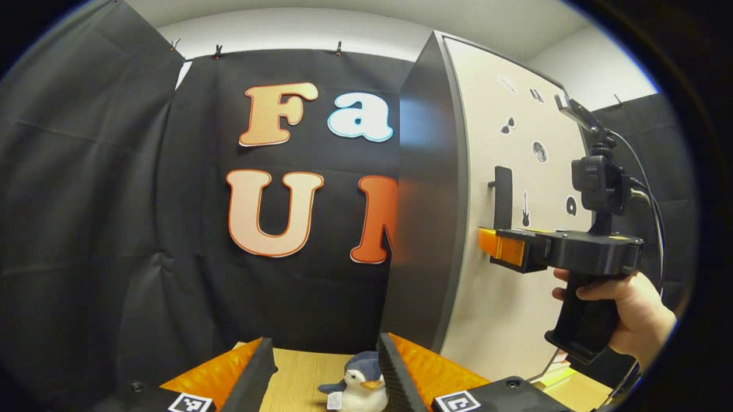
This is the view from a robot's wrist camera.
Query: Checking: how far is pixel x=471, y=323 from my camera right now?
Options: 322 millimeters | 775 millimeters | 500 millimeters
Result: 322 millimeters
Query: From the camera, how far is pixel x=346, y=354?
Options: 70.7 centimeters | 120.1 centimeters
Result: 70.7 centimeters
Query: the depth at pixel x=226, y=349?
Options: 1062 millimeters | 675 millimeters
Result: 675 millimeters
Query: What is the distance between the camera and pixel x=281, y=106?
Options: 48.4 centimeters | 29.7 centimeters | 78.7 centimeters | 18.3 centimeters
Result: 78.7 centimeters
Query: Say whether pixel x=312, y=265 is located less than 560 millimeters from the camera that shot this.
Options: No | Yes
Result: No
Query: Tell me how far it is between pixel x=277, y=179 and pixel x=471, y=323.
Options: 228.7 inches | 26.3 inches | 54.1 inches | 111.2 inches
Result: 26.3 inches
